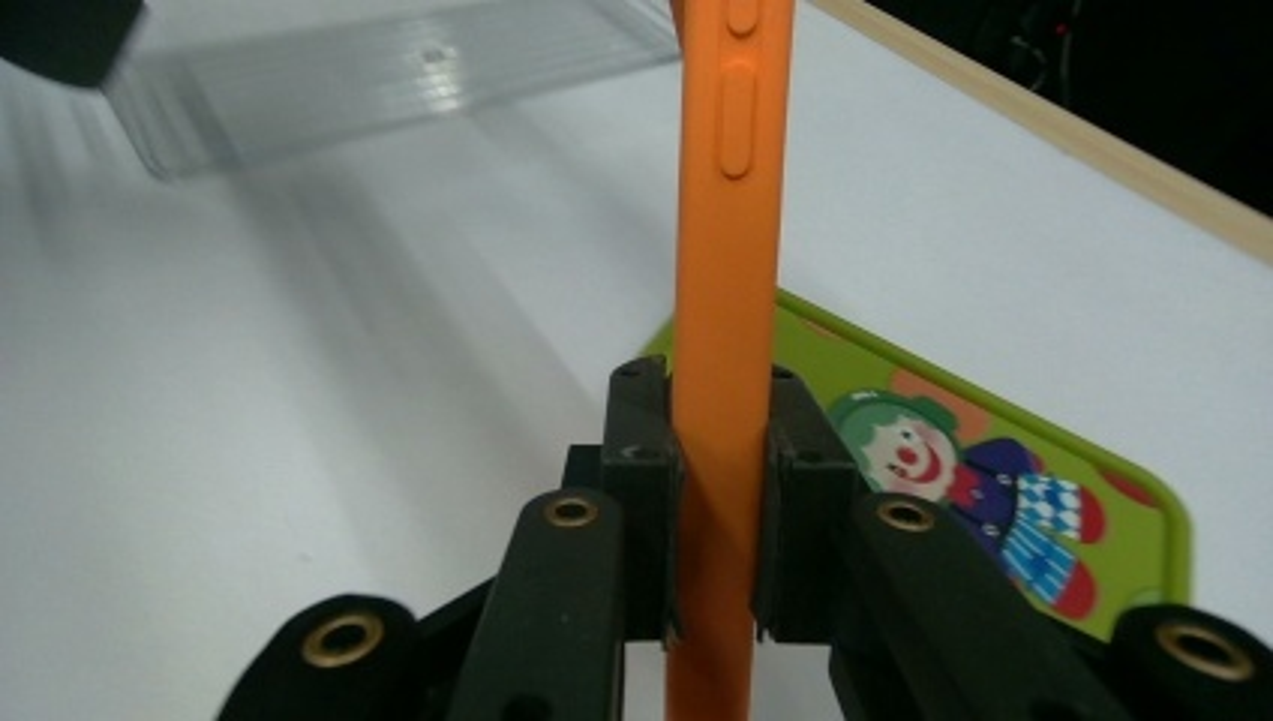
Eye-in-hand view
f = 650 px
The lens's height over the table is 6.2 inches.
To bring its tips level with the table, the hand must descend 2.6 inches.
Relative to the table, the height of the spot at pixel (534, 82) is 0.0 inches.
